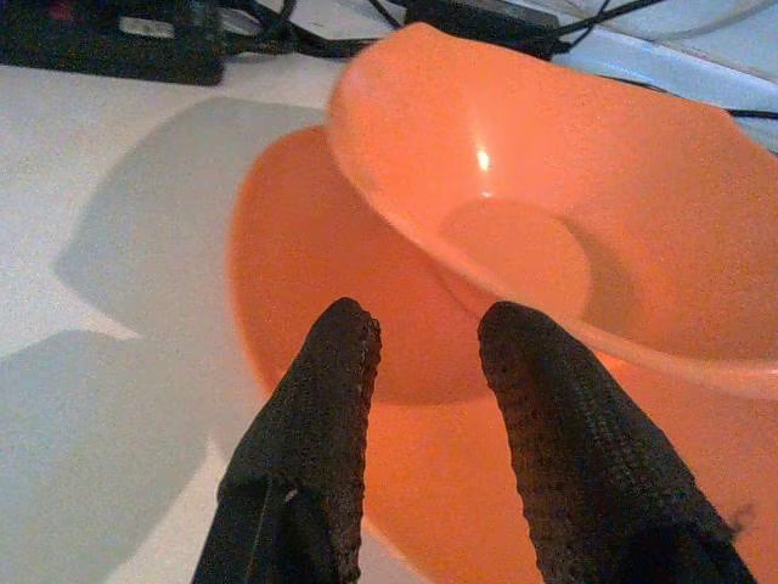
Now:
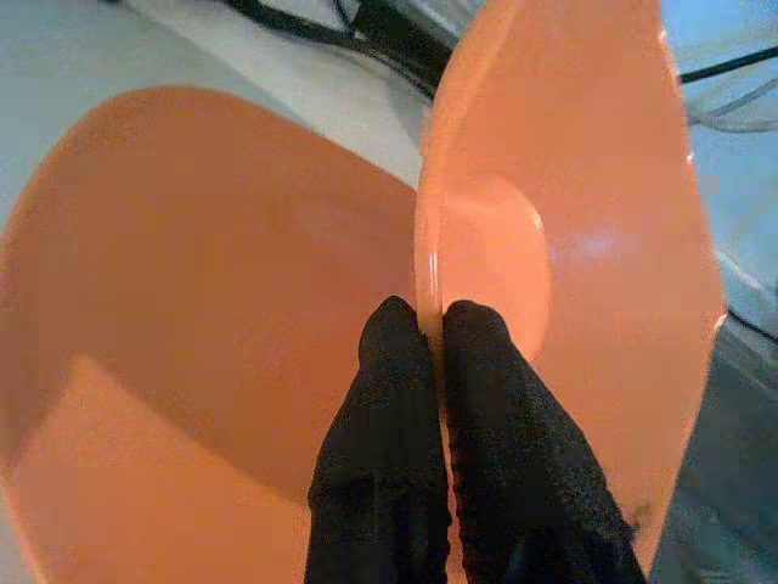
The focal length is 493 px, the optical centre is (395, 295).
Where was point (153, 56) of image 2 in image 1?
[253, 121]
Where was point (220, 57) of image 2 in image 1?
[303, 104]
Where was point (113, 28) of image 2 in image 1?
[217, 110]
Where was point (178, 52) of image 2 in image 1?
[269, 112]
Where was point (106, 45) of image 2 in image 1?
[217, 125]
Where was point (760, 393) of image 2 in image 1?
out of view
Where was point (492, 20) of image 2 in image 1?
moved
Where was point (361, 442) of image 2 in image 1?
on the gripper
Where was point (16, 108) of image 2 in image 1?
[175, 196]
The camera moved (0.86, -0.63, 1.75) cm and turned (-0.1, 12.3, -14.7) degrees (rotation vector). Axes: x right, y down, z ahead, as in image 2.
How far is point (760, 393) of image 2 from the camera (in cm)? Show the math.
Match in image 1: out of view, so can't triangulate
Depth by eye ~ 43.5 cm
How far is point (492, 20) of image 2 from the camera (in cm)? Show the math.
Match in image 1: it moved, so can't triangulate
Depth by eye ~ 9.1 cm
